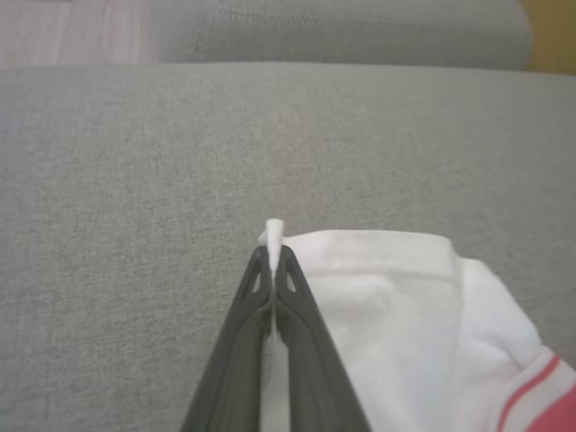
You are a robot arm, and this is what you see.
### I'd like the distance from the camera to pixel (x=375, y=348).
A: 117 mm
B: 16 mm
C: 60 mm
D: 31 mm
A

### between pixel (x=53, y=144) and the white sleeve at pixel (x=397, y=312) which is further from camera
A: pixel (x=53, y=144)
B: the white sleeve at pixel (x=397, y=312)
A

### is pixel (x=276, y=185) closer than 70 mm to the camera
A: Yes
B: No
B

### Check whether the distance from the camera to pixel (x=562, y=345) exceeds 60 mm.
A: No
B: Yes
B

